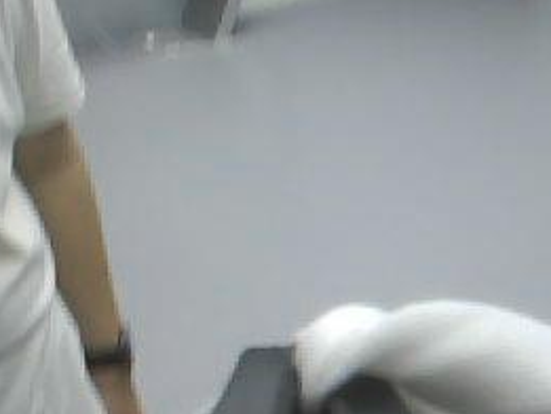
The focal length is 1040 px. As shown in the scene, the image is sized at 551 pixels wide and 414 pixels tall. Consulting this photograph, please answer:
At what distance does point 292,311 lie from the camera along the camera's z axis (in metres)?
2.779

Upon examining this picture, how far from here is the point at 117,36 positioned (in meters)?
5.428

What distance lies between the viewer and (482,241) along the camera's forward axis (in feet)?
9.726

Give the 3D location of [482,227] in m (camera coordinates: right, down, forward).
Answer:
(0.604, 0.058, 3.041)

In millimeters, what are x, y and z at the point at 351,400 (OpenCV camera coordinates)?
(7, 19, 101)

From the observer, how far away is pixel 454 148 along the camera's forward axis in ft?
11.740

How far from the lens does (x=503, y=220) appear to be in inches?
120.54

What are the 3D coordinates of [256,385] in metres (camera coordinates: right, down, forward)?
(-0.002, 0.018, 0.105)

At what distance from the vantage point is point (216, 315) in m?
2.812

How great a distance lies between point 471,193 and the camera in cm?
324.7

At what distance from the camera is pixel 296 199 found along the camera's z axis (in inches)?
134.03

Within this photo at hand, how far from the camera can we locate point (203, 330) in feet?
9.036
